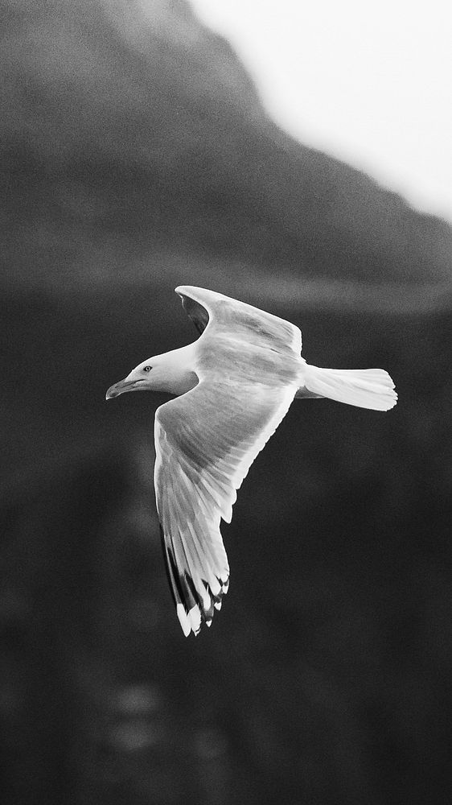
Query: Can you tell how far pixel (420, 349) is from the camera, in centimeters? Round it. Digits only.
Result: 295
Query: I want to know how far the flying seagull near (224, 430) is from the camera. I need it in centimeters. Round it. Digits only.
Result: 242
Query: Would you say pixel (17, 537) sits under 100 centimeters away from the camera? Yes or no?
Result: no
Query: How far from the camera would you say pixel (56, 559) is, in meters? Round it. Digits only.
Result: 2.52
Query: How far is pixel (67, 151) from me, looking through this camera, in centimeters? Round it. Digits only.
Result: 314
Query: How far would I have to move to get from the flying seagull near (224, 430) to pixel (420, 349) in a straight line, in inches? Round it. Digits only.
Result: 28
